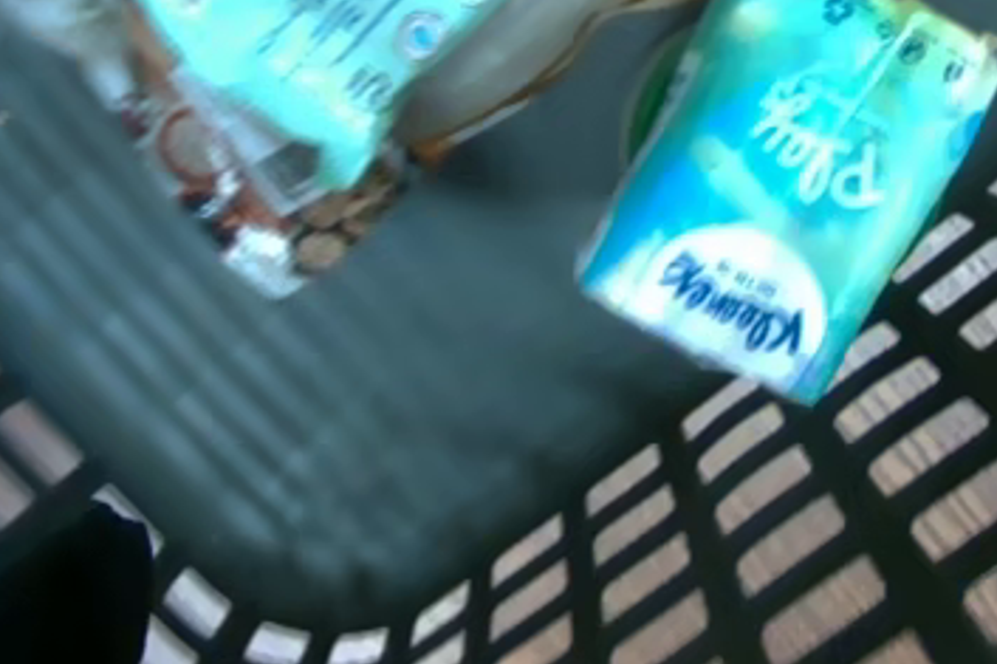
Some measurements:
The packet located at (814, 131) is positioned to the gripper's right.
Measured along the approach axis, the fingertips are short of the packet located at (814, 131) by 0.08 metres.
